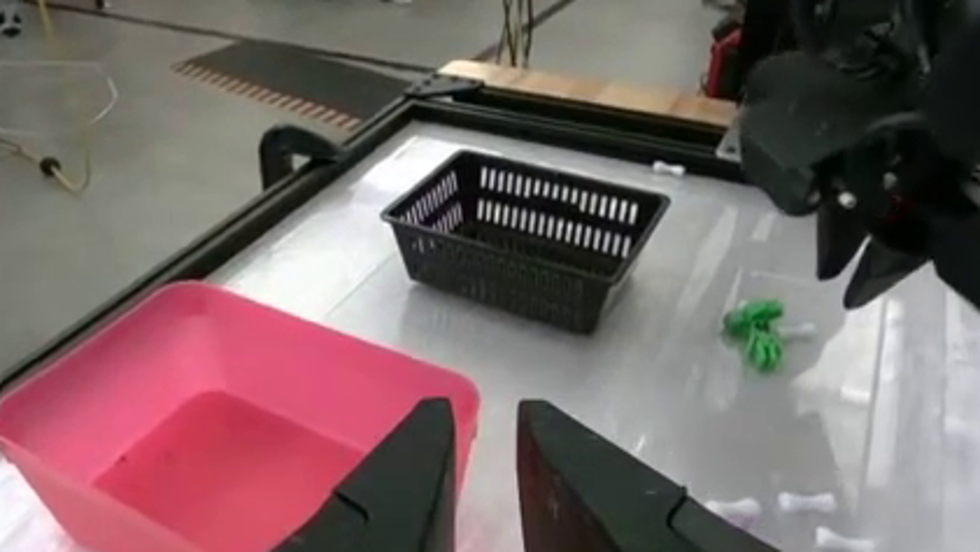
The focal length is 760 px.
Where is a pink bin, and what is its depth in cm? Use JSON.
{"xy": [187, 434], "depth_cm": 39.6}
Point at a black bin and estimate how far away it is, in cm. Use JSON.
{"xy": [508, 203], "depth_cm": 53.9}
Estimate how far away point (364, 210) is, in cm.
58.8
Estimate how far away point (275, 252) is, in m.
0.542
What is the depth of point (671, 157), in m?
0.627
